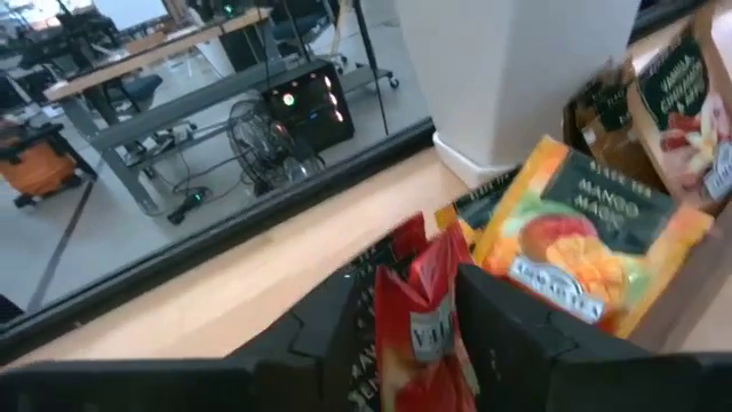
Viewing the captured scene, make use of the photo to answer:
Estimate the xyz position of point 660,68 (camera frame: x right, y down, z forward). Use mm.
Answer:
(112, -55, 141)

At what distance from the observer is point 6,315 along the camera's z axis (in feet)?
1.008

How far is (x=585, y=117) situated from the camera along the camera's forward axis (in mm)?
163

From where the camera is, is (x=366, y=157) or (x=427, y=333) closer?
(x=427, y=333)

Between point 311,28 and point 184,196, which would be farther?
point 311,28

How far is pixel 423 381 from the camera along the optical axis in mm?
100

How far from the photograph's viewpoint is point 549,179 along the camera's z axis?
150 millimetres

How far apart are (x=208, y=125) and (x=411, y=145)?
286.1cm

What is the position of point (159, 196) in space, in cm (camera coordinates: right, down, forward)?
(-140.5, -9.2, 246.5)

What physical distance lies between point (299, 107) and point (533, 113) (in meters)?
2.156

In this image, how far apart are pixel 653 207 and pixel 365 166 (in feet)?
0.760

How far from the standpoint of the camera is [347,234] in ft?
0.926

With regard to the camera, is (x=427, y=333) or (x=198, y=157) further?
(x=198, y=157)

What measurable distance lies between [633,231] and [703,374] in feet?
0.404

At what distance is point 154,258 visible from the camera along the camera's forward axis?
0.967 feet

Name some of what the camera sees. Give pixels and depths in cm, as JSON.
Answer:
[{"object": "orange bag", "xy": [578, 247], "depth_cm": 13.7}, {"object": "red tea bag", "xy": [429, 309], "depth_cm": 9.8}]

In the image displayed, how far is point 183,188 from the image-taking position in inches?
95.26

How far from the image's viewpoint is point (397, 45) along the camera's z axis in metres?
3.461
